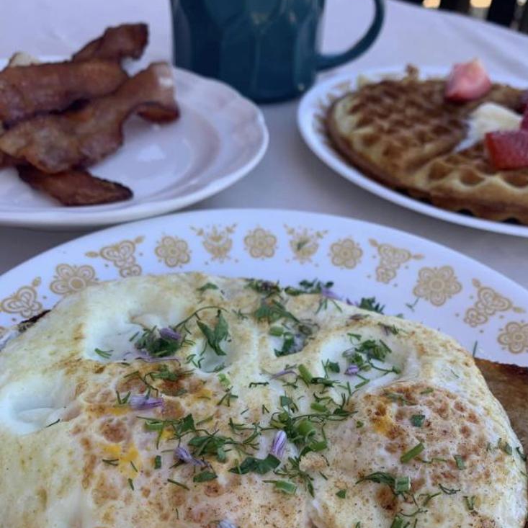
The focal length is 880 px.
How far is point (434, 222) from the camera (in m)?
0.444
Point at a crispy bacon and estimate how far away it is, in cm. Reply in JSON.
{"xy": [76, 187], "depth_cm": 40.2}
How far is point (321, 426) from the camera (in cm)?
28.4
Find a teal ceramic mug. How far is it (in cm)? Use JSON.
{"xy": [258, 6], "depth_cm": 47.4}
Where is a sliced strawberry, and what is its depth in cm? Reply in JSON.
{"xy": [519, 150], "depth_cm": 45.4}
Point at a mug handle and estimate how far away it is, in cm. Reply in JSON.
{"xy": [379, 11], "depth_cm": 52.2}
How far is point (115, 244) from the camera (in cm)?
37.2
